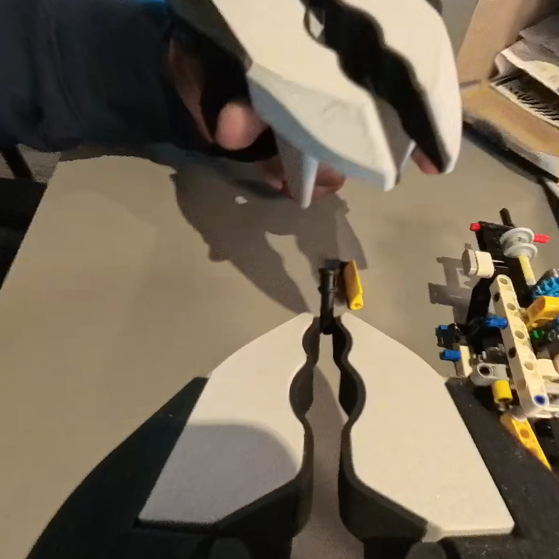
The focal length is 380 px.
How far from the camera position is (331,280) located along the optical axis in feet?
0.447

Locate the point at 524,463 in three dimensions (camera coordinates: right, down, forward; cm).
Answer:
(4.8, 3.6, 6.4)

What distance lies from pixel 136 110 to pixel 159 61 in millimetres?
31

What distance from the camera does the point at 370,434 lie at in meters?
0.074

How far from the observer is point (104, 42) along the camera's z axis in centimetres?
24.8

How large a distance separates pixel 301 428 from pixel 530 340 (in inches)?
5.38

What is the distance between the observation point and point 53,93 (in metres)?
0.254

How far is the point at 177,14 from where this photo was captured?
0.489 feet

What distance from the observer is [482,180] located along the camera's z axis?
303 mm

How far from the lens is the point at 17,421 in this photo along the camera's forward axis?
16.4 centimetres

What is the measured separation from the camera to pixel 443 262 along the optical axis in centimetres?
24.1

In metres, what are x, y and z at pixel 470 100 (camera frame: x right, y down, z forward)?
(0.189, -0.165, 0.382)

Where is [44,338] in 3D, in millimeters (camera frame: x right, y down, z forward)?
(-105, 31, 190)

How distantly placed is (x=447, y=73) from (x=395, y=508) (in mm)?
125

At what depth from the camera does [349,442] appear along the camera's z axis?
2.87 inches
